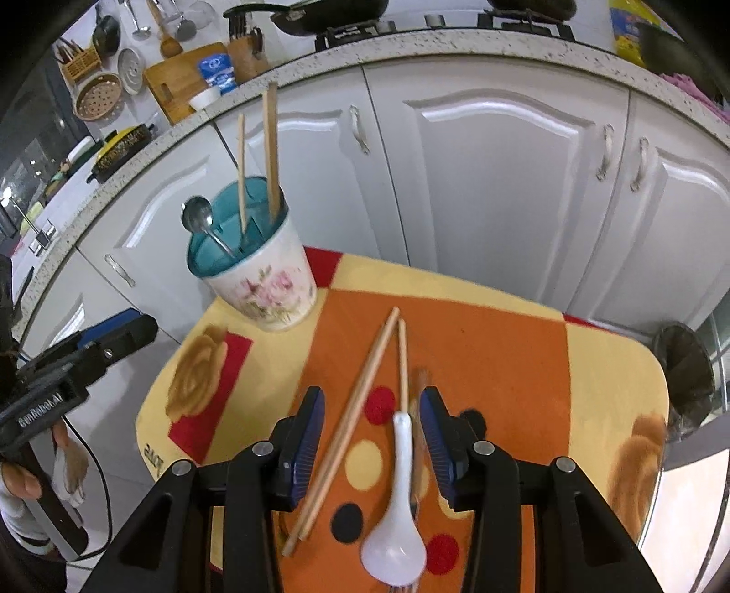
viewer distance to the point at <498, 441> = 194 millimeters.
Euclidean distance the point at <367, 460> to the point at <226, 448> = 151 millimeters.
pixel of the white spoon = <397, 511>
